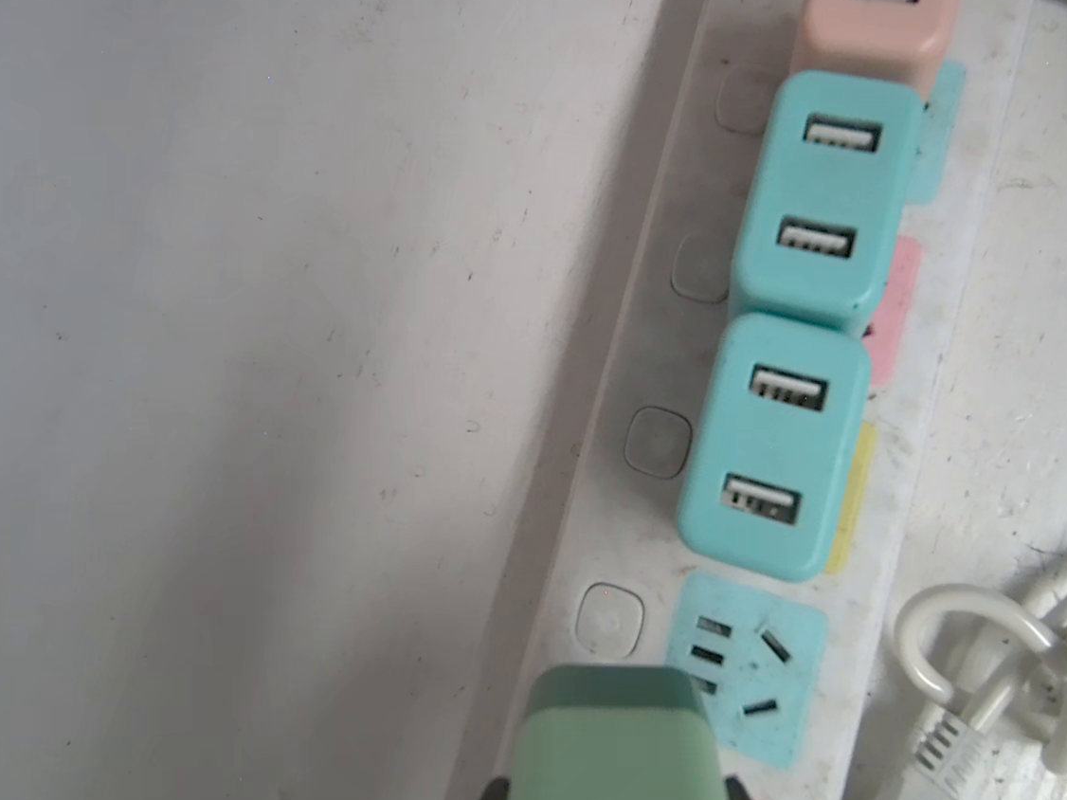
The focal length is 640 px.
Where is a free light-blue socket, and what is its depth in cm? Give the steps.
Pixel: (750, 675)
Edge pixels: (668, 648), (814, 692)
Span in pixels = √((814 − 668)² + (692 − 648)²) = 152 px
True span ≈ 3.4 cm
Depth = focal length × true span ÷ span in pixels = 640 × 3.4 ÷ 152 = 14.3 cm
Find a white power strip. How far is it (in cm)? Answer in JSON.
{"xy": [917, 437], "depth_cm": 14.6}
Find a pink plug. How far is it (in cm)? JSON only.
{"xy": [876, 14], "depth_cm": 11.0}
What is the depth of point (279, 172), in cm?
22.0
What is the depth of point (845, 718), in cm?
14.2
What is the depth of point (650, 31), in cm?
20.1
